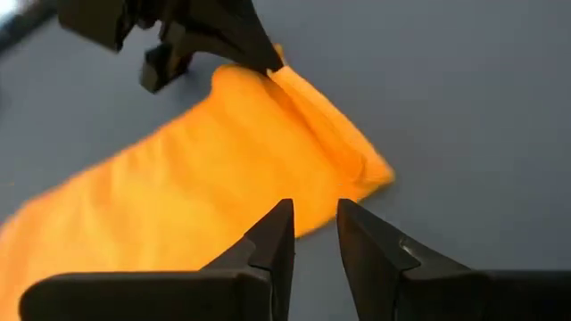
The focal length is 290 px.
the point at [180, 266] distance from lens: 21.0 centimetres
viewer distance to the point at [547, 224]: 14.9 centimetres
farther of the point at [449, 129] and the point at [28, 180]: the point at [28, 180]
